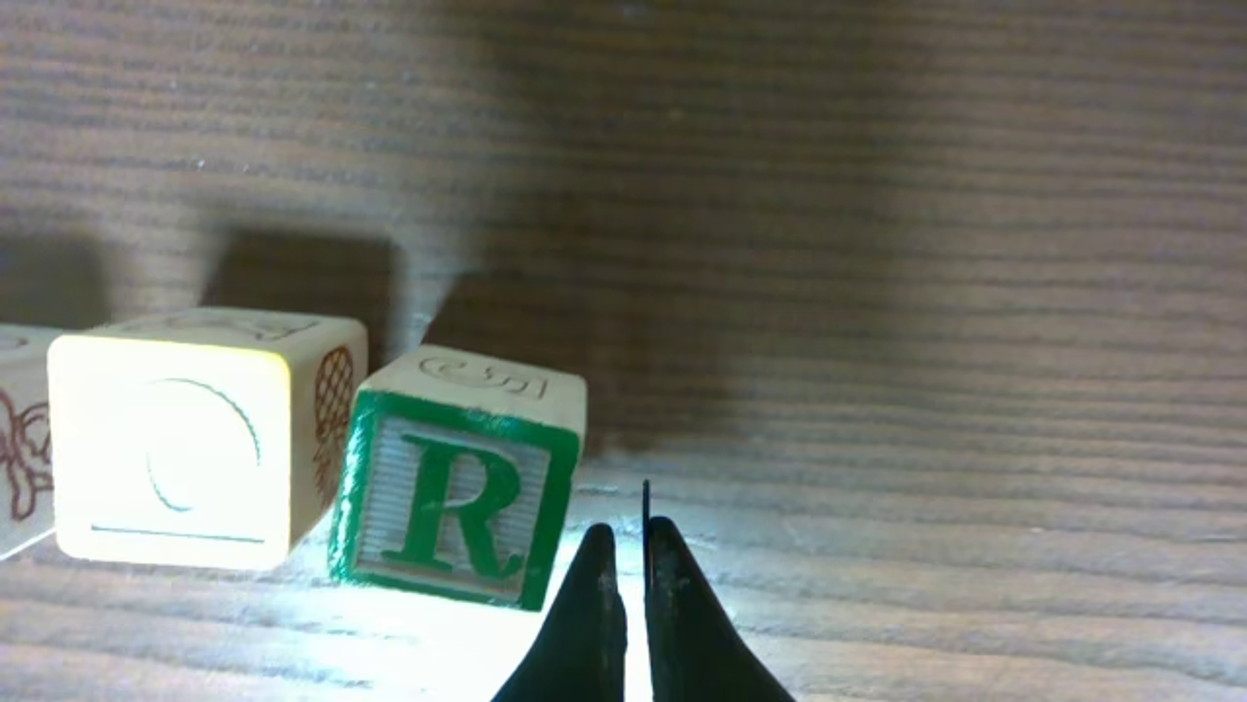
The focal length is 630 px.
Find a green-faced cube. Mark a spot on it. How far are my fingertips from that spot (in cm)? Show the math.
Where the fingertips would meet: pixel (616, 580), depth ≈ 9.5 cm
Green-faced cube: pixel (464, 441), depth ≈ 8.3 cm
Ahead = object depth - fingertip depth = 8.3 - 9.5 = -1.2 cm
Right of the fingertips ≈ -2.0 cm
Down from the fingertips ≈ -2.3 cm
Distance = √(ahead² + right² + down²) = √((-1.2)² + (-2.0)² + (-2.3)²) = 3.3 cm
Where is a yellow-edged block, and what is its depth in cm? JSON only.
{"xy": [201, 392], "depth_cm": 7.9}
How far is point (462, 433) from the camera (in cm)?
8.2
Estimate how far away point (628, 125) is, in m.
0.105
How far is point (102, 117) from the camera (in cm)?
10.0
